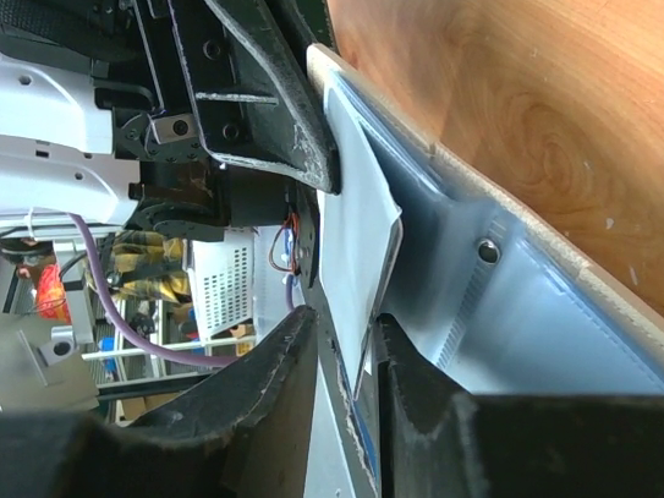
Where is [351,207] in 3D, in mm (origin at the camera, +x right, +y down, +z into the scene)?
(6, -12, 147)

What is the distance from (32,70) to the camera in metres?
0.285

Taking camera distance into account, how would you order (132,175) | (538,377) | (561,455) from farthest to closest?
(132,175) > (538,377) > (561,455)

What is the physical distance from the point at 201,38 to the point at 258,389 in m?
0.144

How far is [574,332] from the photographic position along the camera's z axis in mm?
102

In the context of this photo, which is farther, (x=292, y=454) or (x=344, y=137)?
(x=344, y=137)

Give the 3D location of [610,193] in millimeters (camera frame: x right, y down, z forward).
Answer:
(67, -13, 122)

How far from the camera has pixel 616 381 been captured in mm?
95

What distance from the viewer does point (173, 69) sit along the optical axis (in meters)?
0.212

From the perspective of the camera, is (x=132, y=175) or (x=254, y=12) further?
(x=132, y=175)

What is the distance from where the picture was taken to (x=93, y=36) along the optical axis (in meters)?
0.253

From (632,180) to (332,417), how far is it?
1.118ft

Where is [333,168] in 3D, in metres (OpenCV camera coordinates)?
(0.001, -0.023, 0.150)

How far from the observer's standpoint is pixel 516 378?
120 millimetres

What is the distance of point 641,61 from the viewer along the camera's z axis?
0.365 feet

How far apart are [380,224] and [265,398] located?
5.7 centimetres

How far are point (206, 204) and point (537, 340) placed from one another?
37.3cm

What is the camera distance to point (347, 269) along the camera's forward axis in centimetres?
15.8

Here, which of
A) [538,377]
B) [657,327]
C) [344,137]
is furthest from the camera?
[344,137]

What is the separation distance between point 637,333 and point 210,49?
0.164 m

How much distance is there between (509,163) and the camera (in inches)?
6.43

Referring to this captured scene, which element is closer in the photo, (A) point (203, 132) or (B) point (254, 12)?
(B) point (254, 12)
